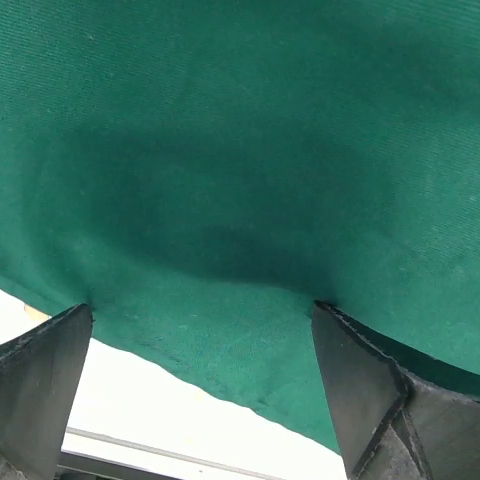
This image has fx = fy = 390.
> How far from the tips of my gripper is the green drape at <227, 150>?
0.066 metres
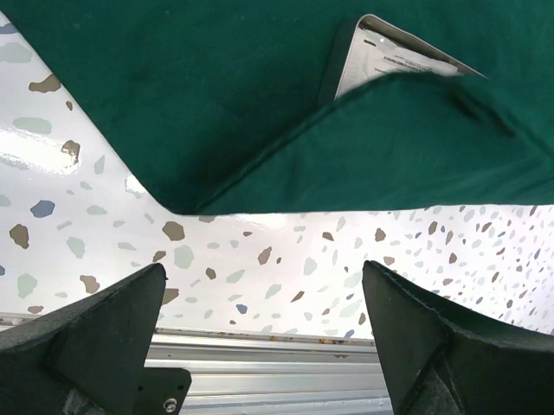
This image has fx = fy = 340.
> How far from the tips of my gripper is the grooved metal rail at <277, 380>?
0.321 metres
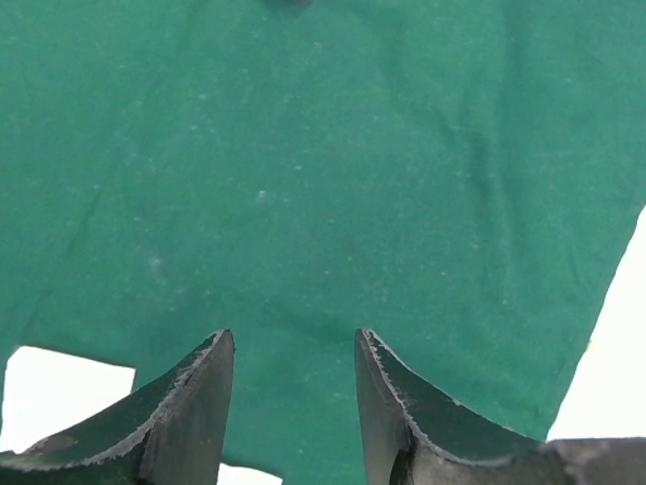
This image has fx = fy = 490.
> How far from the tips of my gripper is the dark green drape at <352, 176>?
0.140 metres
